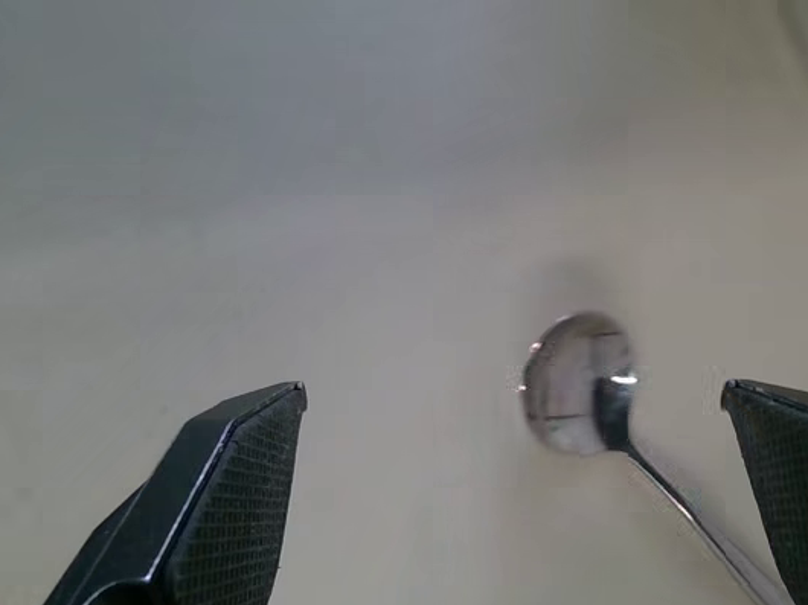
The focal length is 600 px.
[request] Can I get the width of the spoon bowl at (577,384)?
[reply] Around 4.0 cm, I'd say.
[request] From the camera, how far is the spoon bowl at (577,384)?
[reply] I'd say 20.0 cm.
